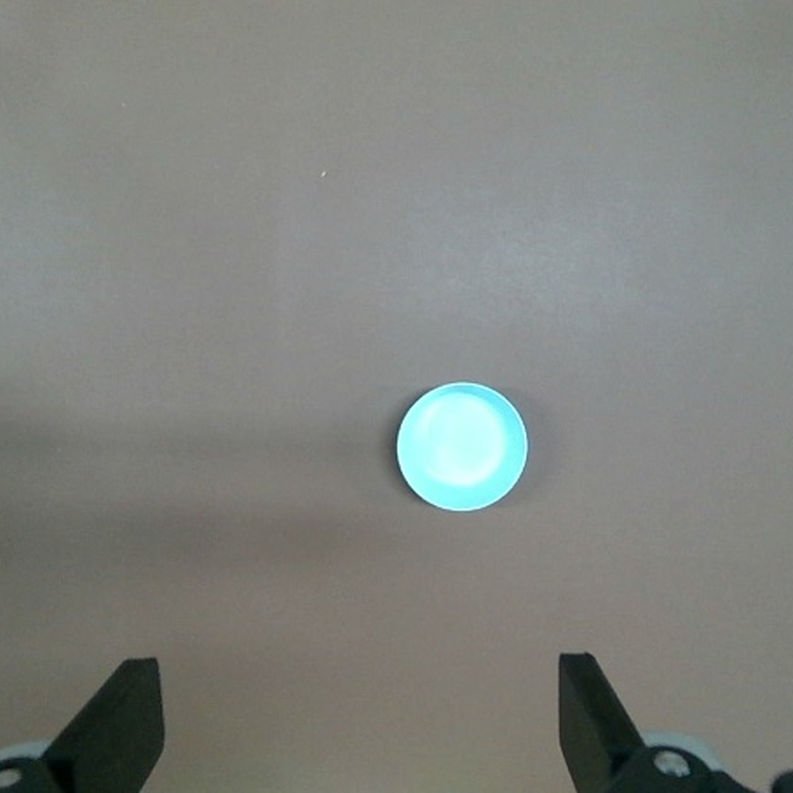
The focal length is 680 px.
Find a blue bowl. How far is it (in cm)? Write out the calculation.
Location: (460, 440)
Opposite edges: (398, 446), (527, 446)
Apparent size = 527 − 398 = 129 px
Real size ≈ 12.1 cm
Distance = focal length × real size / apparent size = 680 × 12.1 / 129 = 63.8 cm
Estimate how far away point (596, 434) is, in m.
0.662
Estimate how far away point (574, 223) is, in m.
0.634
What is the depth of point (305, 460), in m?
0.670
